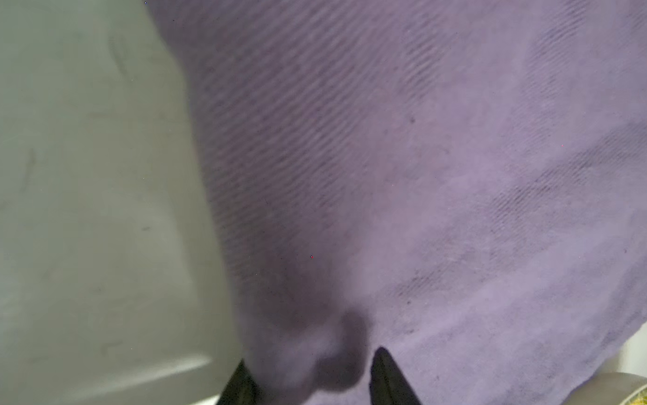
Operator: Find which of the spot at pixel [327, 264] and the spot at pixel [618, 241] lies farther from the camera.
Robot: the spot at pixel [618, 241]
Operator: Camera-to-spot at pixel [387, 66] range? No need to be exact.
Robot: around 6 centimetres
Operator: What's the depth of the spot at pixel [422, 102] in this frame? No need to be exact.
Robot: around 7 centimetres
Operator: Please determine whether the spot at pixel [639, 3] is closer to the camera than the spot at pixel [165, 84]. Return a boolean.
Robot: false
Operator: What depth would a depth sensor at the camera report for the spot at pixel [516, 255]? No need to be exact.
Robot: around 11 centimetres
